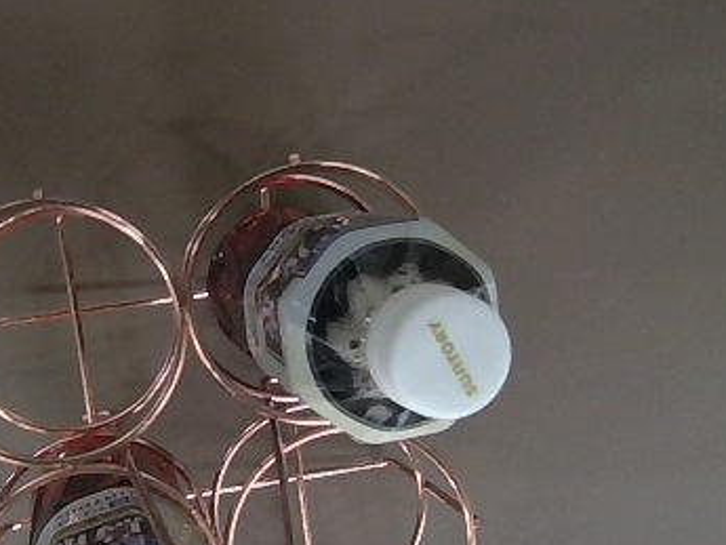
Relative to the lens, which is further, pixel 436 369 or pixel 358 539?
pixel 358 539

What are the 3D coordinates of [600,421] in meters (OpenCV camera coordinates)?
(0.105, 0.067, 0.444)

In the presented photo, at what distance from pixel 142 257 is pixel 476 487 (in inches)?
7.19

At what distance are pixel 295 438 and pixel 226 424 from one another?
3.2 cm

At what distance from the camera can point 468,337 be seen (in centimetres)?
23.1

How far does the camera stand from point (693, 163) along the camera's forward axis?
17.13 inches

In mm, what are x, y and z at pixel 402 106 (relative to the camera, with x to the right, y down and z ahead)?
(16, -70, 428)

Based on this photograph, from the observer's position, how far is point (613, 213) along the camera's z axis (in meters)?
0.436

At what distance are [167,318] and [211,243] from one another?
0.040m

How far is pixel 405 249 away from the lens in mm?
259

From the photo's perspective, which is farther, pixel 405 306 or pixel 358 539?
pixel 358 539

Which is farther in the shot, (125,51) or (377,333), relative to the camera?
(125,51)

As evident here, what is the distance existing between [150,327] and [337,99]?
0.423ft

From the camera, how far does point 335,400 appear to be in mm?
260

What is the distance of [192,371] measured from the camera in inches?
17.13

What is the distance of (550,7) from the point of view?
427mm

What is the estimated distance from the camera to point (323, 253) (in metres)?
0.277

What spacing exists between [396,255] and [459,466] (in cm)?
21.0

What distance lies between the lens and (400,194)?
16.38 inches

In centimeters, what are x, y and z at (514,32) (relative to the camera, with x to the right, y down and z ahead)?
(6.2, -9.9, 42.7)

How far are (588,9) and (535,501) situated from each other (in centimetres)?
21.3
